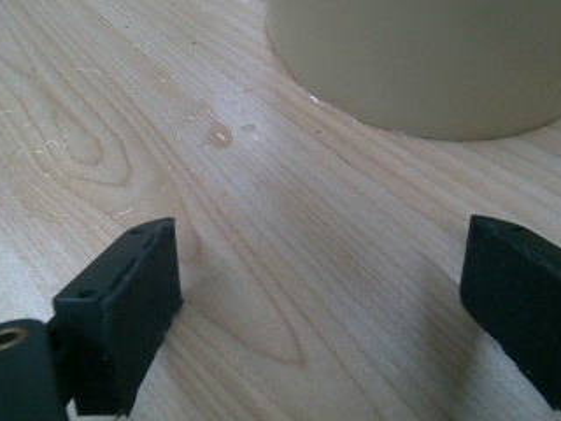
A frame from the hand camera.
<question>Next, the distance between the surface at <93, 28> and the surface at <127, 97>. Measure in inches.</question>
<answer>1.8 inches</answer>
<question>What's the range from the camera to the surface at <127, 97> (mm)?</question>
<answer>141 millimeters</answer>
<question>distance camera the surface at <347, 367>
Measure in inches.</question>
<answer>3.7 inches</answer>
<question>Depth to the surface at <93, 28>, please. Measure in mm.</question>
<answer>161 millimeters</answer>
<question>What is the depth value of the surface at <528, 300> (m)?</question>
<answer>0.067 meters</answer>
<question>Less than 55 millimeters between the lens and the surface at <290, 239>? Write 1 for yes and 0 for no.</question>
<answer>0</answer>
